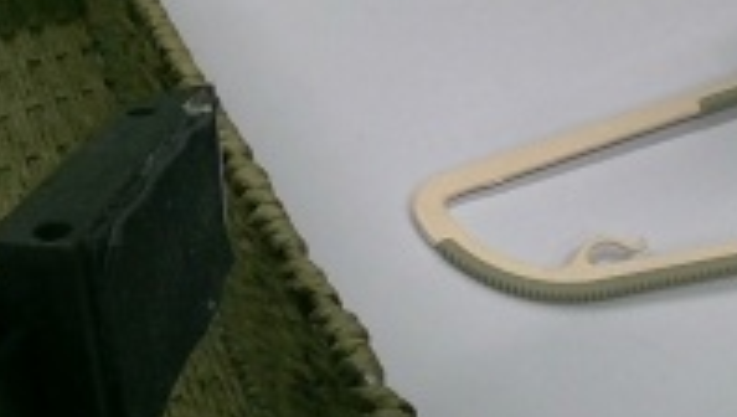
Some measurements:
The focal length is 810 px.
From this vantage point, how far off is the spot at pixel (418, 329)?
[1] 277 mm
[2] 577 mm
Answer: [1]
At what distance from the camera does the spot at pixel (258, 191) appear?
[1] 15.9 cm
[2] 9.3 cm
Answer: [1]
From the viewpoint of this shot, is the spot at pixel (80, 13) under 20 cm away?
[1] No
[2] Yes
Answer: [1]
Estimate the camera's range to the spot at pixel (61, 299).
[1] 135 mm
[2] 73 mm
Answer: [2]
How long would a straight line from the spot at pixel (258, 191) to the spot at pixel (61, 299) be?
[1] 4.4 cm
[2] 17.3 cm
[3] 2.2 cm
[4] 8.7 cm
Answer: [4]
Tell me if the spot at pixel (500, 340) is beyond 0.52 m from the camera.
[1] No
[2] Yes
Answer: [1]
